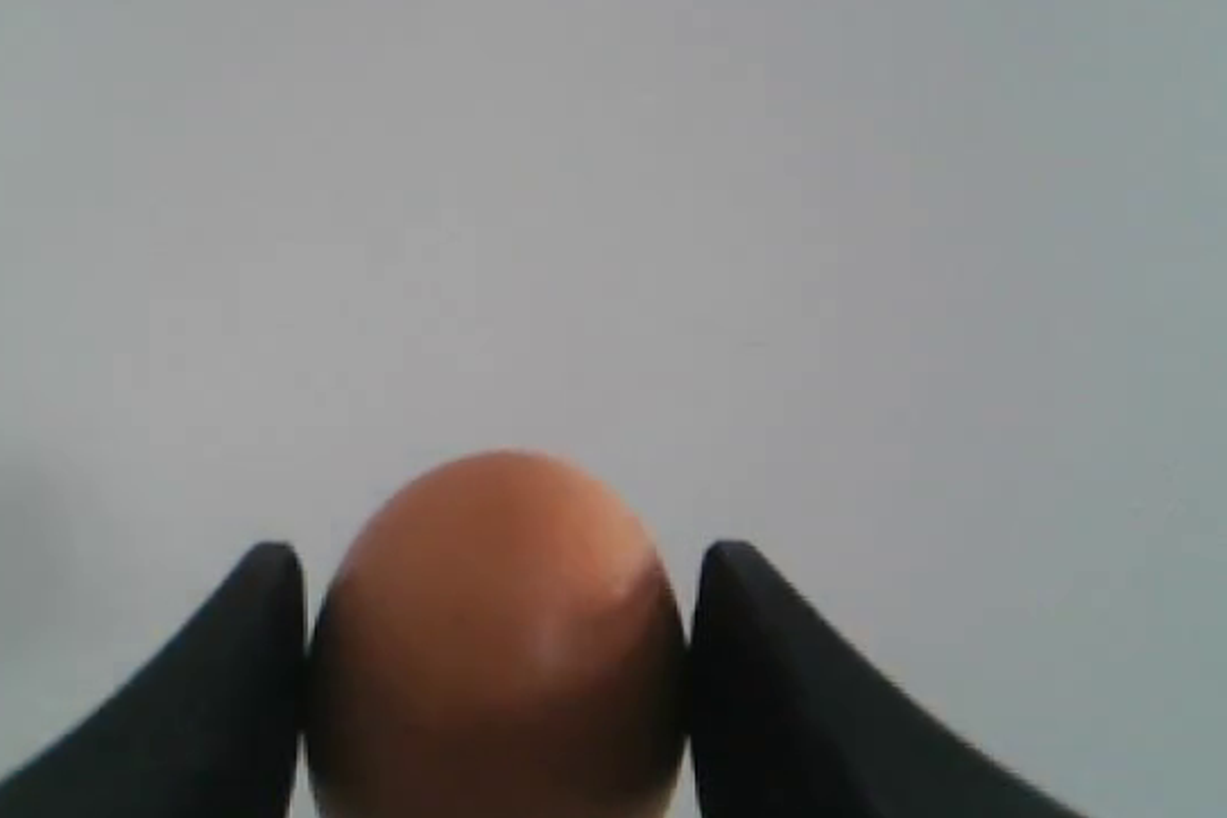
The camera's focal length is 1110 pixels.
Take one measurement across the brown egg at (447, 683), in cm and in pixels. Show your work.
Real size ≈ 3.6 cm
Edges: (311, 683), (680, 683)
Size in the image = 680 − 311 = 369 px
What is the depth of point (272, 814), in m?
0.102
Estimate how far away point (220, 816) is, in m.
0.084
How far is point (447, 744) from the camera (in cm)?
9.9
